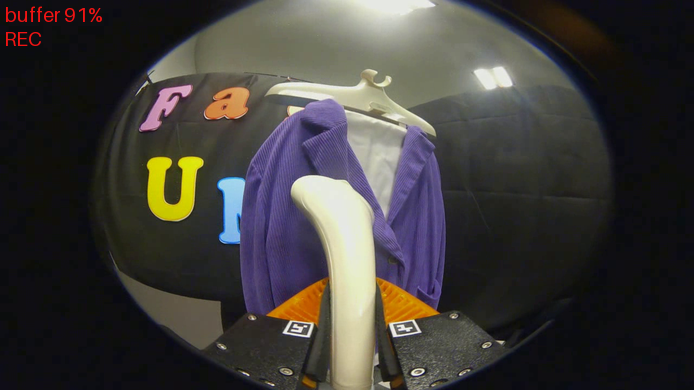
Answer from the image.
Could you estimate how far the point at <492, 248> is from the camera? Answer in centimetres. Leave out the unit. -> 51.9
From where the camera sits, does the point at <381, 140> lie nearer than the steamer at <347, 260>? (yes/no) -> No
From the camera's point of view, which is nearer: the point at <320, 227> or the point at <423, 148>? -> point at <320, 227>
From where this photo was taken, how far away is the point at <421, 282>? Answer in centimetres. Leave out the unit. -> 29.3
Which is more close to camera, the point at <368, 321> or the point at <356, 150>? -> point at <368, 321>
